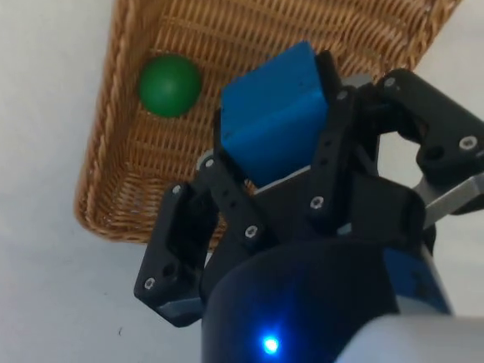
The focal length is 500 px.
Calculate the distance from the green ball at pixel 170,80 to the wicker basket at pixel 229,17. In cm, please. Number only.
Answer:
6.1
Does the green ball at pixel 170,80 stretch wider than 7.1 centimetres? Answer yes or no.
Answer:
No
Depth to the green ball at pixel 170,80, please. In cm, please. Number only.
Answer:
33.2
